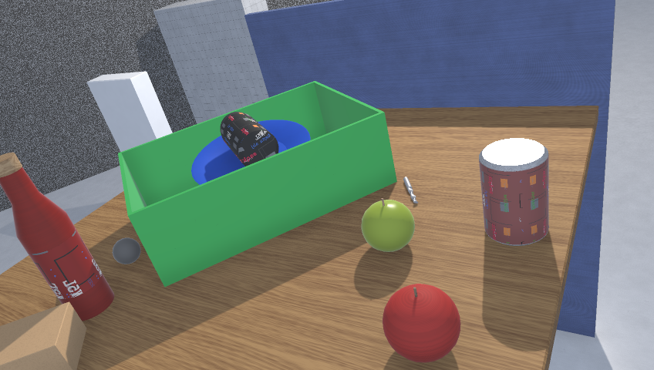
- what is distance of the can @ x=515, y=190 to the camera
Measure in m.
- Approximately 0.526 m.
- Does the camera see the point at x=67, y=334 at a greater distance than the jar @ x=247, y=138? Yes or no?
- No.
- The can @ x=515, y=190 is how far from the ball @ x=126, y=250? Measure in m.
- Straight line: 0.544 m.
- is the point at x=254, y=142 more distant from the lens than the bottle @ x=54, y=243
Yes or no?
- Yes.
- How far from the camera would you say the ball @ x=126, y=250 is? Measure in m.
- Estimated at 0.708 m.
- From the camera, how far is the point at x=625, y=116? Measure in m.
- Around 2.216 m.
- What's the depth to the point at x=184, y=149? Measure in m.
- Roughly 0.859 m from the viewpoint.
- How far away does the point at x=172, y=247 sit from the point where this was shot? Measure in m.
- About 0.642 m.
